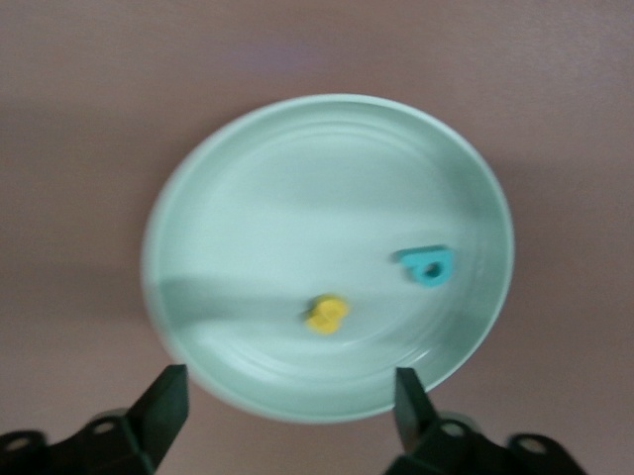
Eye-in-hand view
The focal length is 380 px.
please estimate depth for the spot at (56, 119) 19.2 centimeters
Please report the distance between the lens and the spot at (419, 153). 20.0 centimeters
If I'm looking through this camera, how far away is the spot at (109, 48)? 18.2 centimeters
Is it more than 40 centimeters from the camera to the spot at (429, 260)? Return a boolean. false
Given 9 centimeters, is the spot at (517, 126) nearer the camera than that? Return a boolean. false
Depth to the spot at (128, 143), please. 19.9 centimeters
